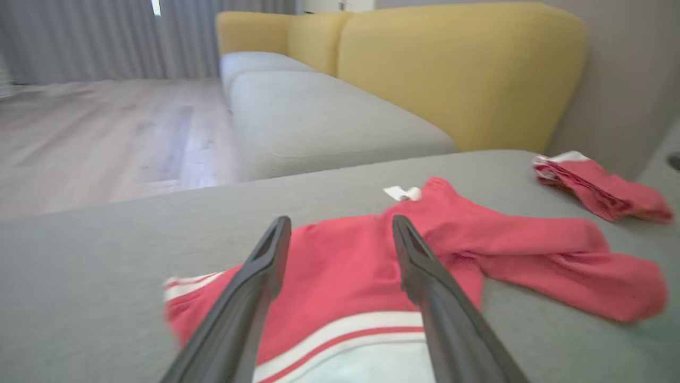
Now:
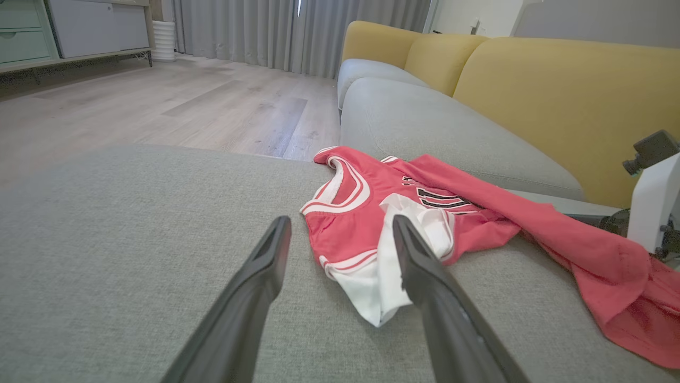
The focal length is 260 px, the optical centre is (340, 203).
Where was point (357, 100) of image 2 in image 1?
[240, 101]
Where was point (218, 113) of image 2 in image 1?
[87, 147]
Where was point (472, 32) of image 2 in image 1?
[340, 8]
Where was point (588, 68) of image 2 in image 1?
[434, 32]
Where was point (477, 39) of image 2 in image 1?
[346, 16]
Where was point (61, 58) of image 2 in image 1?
out of view
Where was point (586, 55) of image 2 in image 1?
[431, 20]
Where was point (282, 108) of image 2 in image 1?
[166, 123]
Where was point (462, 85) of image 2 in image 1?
[342, 63]
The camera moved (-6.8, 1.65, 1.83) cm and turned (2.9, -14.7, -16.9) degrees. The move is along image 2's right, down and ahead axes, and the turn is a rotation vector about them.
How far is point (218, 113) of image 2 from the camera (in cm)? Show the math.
Match in image 1: (87, 147)
Lens distortion: too large to triangulate
Depth ≈ 156.0 cm
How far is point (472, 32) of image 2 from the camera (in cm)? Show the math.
Match in image 1: (340, 8)
Lens distortion: small
Without the rotation = (340, 8) rotated by (-2.9, 14.7, 16.9) degrees = (463, 35)
Disparity in x = 463 - 472 = -9 px, too small to triangulate
Depth ≈ 194.6 cm
